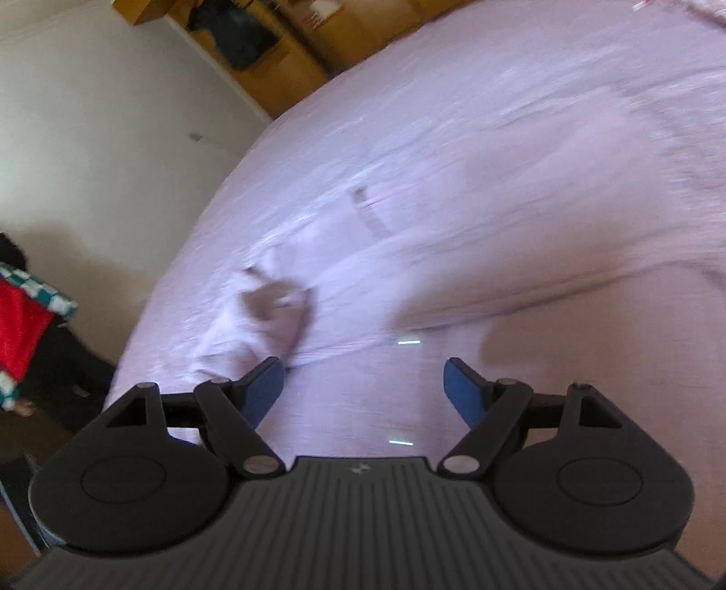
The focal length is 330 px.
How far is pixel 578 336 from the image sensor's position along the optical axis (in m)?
0.154

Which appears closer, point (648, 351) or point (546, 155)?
point (648, 351)

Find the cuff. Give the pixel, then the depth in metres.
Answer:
(268,312), 0.314 metres

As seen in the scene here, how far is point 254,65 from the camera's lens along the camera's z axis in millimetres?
2922

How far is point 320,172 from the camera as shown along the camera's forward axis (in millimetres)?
572

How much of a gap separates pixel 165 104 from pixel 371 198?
9.586 feet

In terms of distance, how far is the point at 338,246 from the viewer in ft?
1.216

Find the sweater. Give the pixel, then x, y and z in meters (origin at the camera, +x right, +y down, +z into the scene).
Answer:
(499, 282), at (0.086, -0.002, 0.206)

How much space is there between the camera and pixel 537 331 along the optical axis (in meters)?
0.172

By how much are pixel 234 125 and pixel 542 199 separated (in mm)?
3428

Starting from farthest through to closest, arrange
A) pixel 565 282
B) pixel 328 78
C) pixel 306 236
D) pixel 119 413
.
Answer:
pixel 328 78
pixel 306 236
pixel 565 282
pixel 119 413

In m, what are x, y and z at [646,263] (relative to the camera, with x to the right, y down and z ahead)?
(0.153, -0.011, 0.138)

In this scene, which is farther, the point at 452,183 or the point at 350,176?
the point at 350,176

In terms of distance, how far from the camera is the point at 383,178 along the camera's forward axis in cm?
41.1

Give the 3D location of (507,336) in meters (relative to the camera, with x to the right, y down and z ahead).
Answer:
(0.081, 0.030, 0.181)

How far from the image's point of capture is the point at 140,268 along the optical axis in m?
1.836

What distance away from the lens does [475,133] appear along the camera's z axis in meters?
0.350

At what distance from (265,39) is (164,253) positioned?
2234 mm

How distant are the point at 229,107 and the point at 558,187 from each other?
358.0 cm
